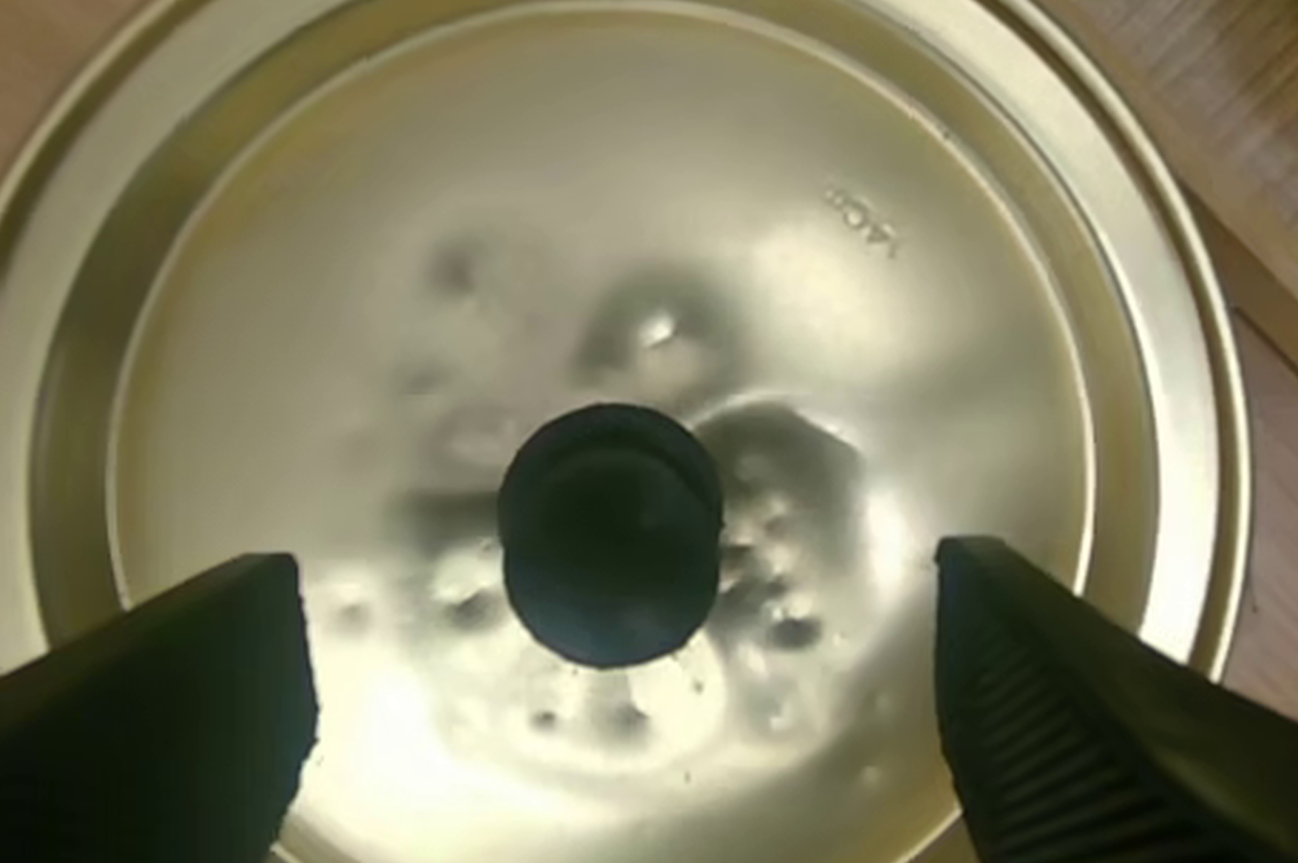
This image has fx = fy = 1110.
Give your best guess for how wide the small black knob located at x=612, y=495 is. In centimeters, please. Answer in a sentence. The small black knob located at x=612, y=495 measures 2.4 centimeters across.
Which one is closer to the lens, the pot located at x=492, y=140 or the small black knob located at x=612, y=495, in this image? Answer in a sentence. Between the pot located at x=492, y=140 and the small black knob located at x=612, y=495, the one that comes first in depth is the small black knob.
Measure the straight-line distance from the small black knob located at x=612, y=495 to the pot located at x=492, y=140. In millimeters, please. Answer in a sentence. The estimated distance from the pot located at x=492, y=140 to the small black knob located at x=612, y=495 is 51 millimeters.
